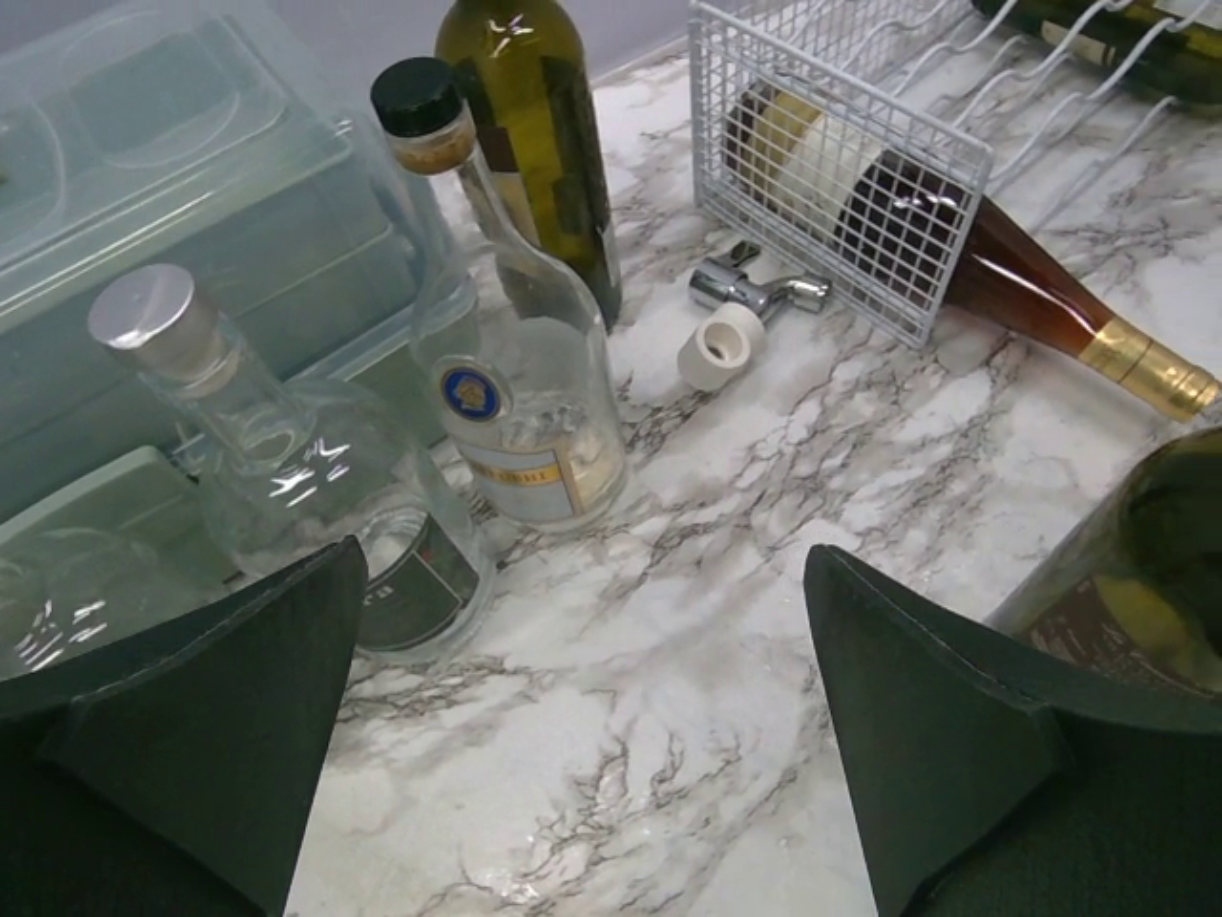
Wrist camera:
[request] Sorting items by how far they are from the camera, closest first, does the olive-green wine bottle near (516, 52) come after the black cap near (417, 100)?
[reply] yes
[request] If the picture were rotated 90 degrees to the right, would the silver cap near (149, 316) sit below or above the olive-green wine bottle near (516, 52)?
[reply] above
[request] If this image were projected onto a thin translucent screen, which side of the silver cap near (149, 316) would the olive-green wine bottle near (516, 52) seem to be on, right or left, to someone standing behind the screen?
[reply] left
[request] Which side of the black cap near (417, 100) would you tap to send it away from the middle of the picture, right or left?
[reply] right
